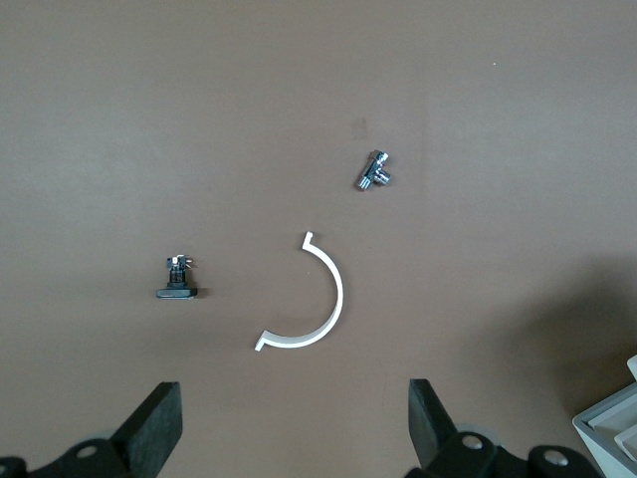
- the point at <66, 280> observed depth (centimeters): 58.4
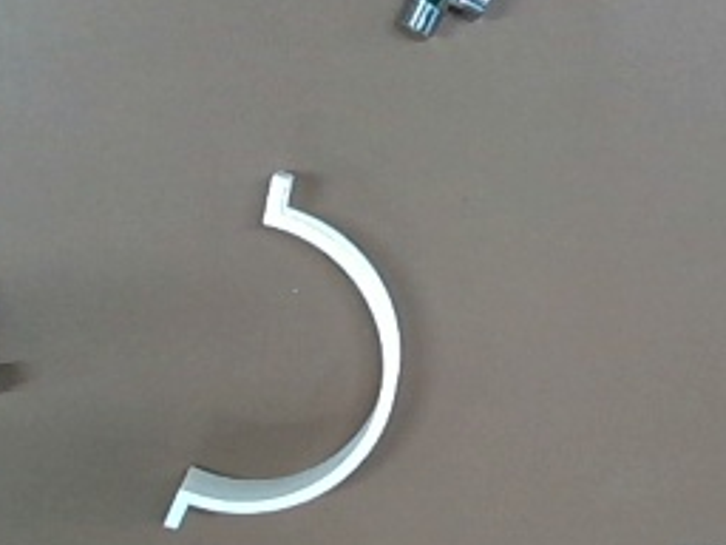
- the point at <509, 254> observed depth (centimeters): 56.9
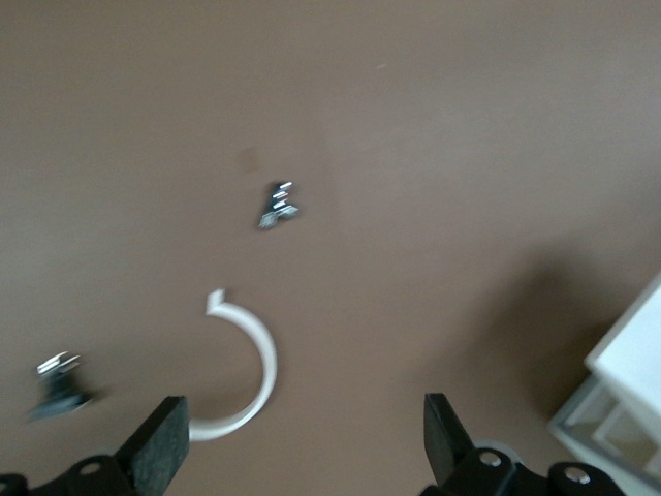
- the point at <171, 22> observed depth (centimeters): 48.2
